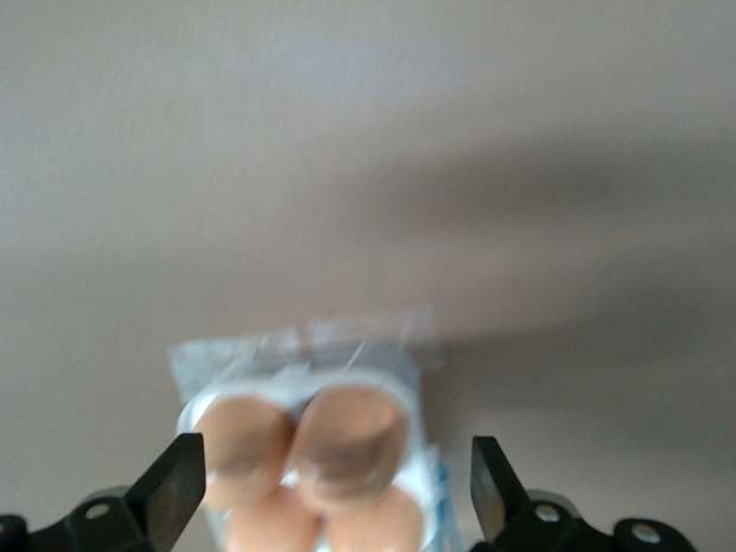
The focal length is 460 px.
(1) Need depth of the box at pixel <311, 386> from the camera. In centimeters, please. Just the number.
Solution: 17.6
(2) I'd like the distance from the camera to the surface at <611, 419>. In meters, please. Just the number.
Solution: 0.198
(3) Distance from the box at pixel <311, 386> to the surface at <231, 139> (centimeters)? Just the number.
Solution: 10.4
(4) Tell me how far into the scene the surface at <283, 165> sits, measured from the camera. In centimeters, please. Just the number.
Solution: 18.7
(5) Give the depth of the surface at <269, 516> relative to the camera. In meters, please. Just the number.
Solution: 0.173
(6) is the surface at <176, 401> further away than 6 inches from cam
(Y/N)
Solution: Y
